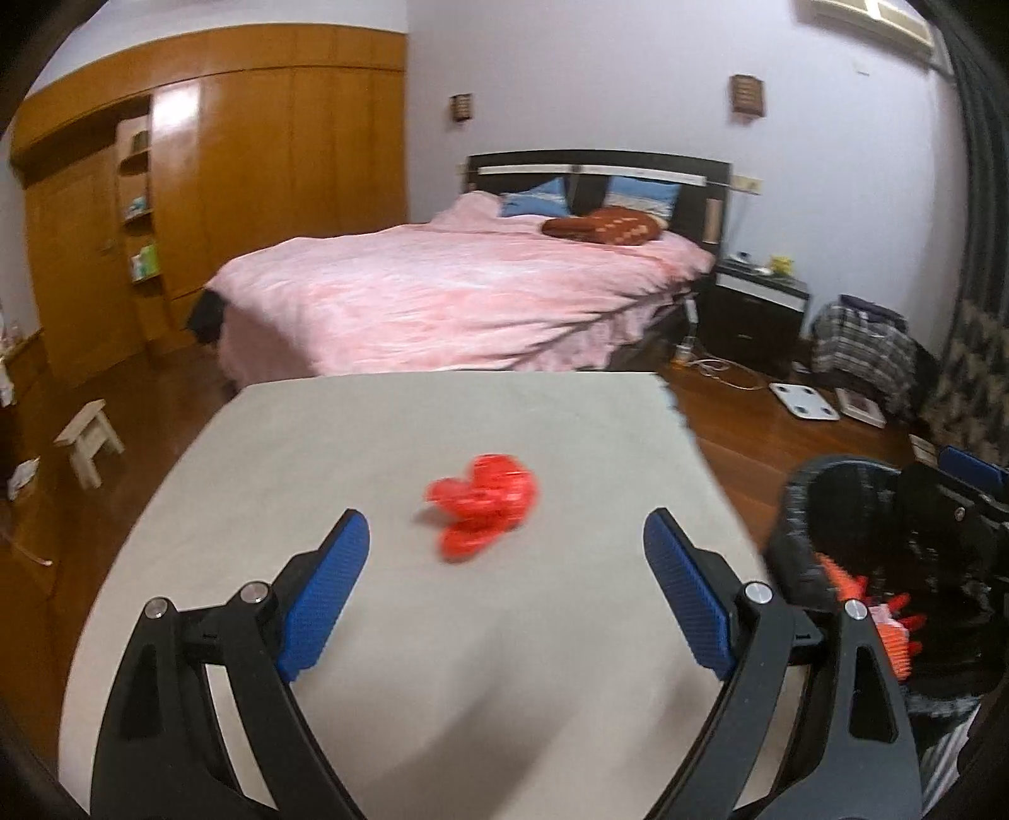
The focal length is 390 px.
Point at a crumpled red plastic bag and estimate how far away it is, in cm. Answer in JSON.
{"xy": [484, 505], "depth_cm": 25.6}
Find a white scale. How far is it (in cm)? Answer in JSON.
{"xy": [804, 401], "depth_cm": 138.7}
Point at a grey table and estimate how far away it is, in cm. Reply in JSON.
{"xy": [410, 652], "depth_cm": 19.2}
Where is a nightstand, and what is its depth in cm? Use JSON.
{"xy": [754, 316], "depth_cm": 155.3}
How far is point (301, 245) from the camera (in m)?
1.507
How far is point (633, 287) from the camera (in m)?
1.133
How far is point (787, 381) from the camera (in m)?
1.559
